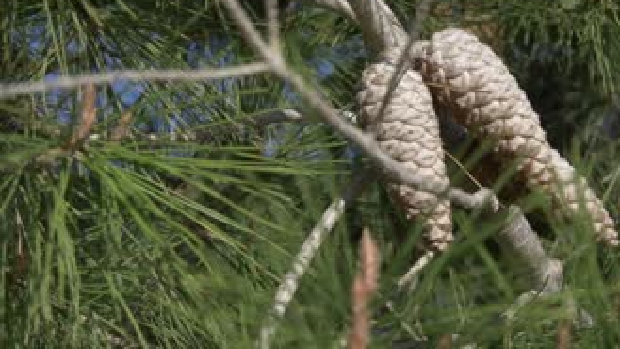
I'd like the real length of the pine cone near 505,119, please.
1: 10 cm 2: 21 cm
1
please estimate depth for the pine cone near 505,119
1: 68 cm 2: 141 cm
1
